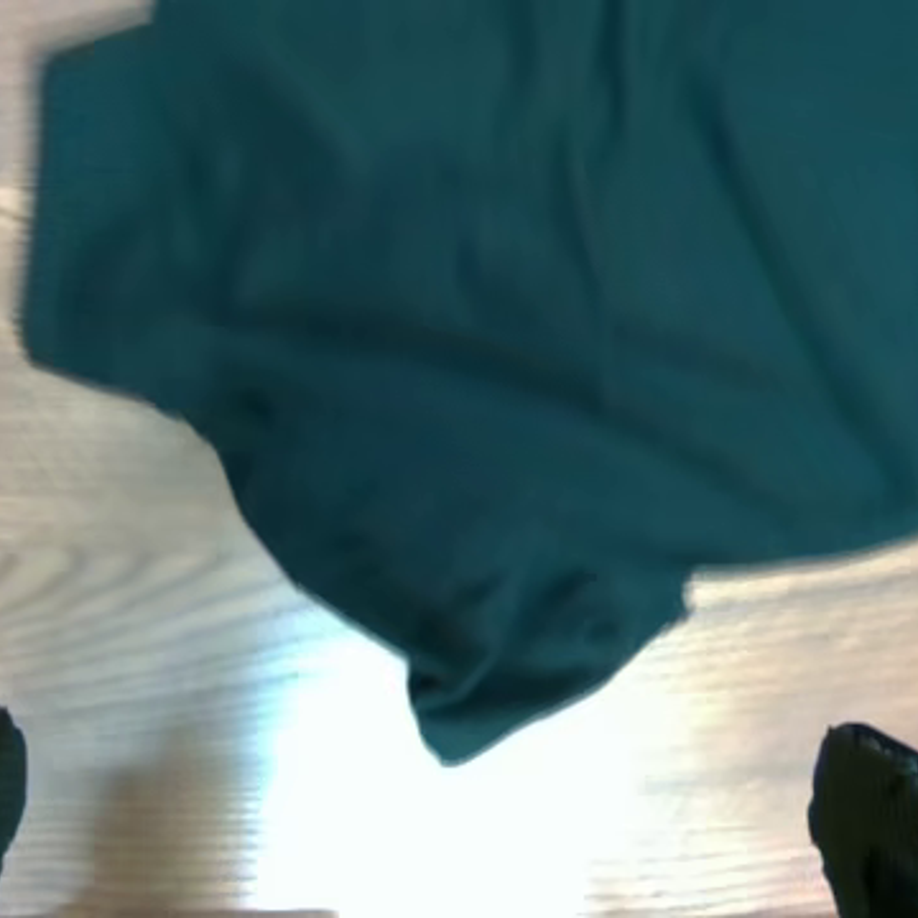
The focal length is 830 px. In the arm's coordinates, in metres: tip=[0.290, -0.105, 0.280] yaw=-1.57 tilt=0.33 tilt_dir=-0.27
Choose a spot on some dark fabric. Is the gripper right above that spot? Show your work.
Dark fabric: pixel (615, 291)
Going straight down, the gripper lands at: (364, 451)
Offset right in the image: about 0.112 m
Offset up in the image: about 0.072 m
Image right, in the arm's axes = (cos(yaw), sin(yaw)) = (cos(-1.57), sin(-1.57)) = (0.001, -1.000)
Image up, in the arm's axes = (-sin(yaw), cos(yaw)) = (1.000, 0.001)
Move = offset right * image right + offset up * image up = 0.112 * (0.001, -1.000) + 0.072 * (1.000, 0.001) = (0.072, -0.112) m
Target = tip + move = (0.290, -0.105) + (0.072, -0.112) = (0.362, -0.217) m
Distance to move = sqrt(0.072^2 + (-0.112)^2) = 0.133 m
Lined up (within 0.02 m)? 0.133 >= 0.02, so no
